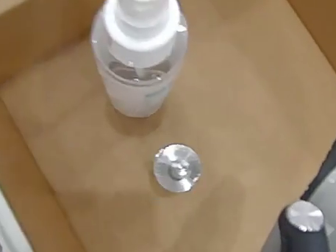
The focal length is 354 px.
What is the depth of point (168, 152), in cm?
22.1
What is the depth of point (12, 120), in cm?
22.4
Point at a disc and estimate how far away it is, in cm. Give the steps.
Position in the image: (175, 167)
Edge pixels: (153, 168), (201, 168)
Size in the image = 201 - 153 = 48 px
Actual size ≈ 3.1 cm
Distance from the camera = focal length × actual size / size in the image = 354 × 3.1 / 48 = 22.9 cm
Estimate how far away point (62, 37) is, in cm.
22.1
